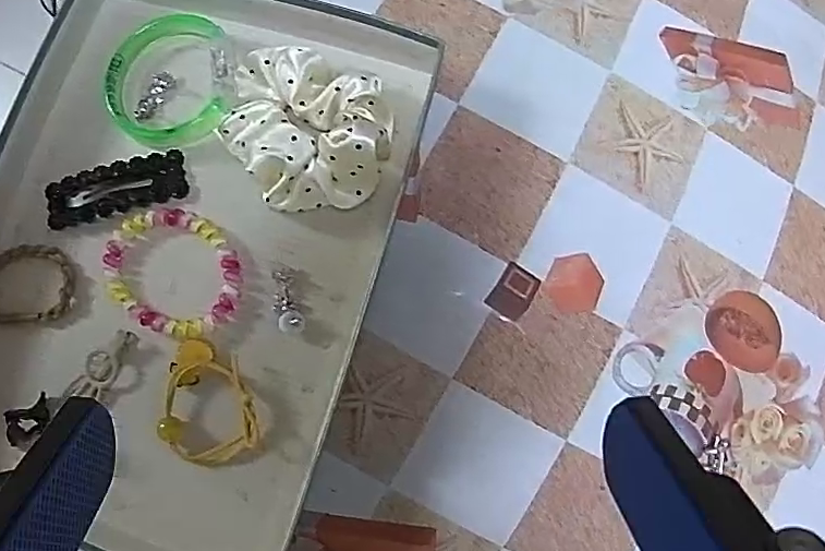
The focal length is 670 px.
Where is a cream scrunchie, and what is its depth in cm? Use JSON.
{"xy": [316, 163], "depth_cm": 31.2}
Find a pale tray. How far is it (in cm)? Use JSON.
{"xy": [213, 531], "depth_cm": 30.4}
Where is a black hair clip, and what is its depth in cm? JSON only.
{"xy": [104, 192], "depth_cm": 33.6}
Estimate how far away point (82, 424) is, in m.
0.102
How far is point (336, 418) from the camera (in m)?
0.319
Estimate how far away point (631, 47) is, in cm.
35.8
